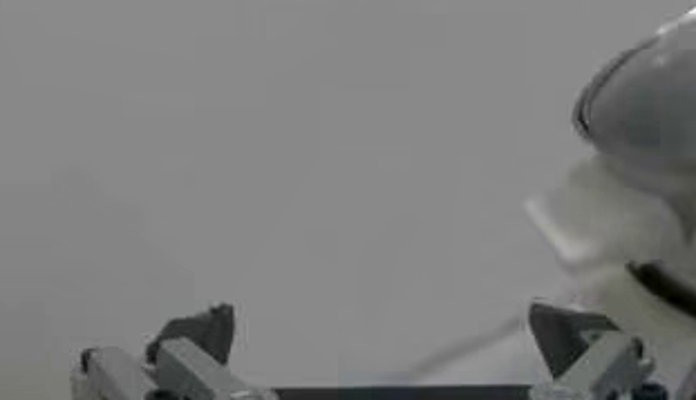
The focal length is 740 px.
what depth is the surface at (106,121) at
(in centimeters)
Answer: ~60.5 cm.
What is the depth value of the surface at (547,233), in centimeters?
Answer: ~31.3 cm.
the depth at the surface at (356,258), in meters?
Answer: ~0.636 m.
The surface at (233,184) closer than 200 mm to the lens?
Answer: No.
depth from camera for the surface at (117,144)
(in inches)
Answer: ~24.0 in.
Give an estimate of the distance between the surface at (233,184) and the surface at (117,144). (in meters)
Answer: ~0.102 m.
